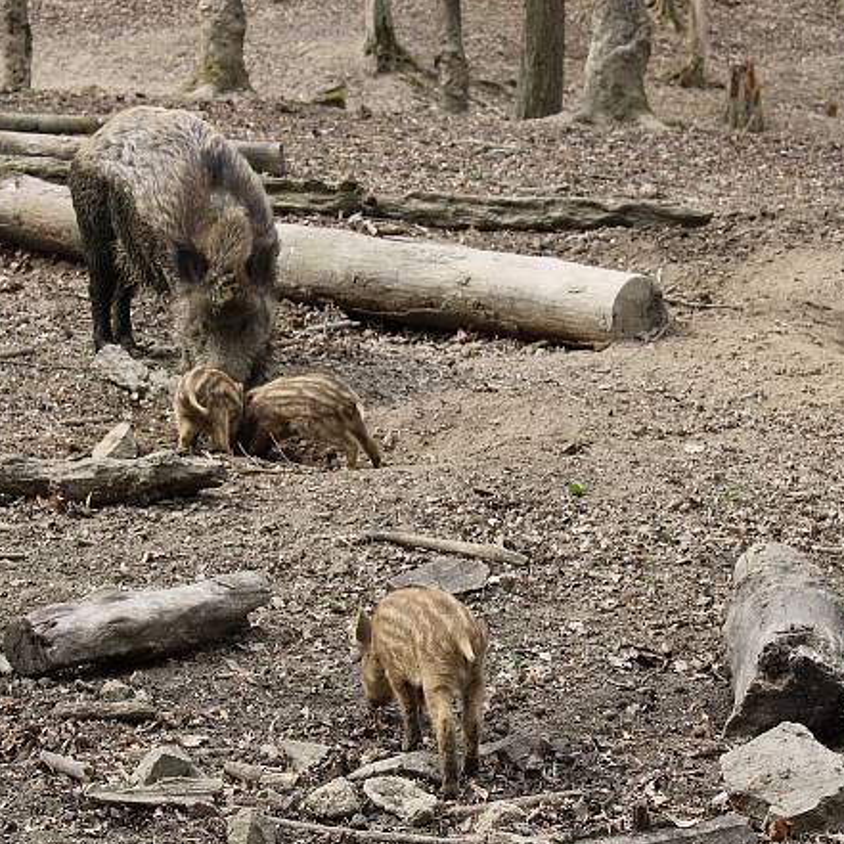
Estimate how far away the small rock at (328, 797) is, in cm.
494.5
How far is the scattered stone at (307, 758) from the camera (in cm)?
529.3
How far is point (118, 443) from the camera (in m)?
7.801
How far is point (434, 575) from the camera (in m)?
6.508
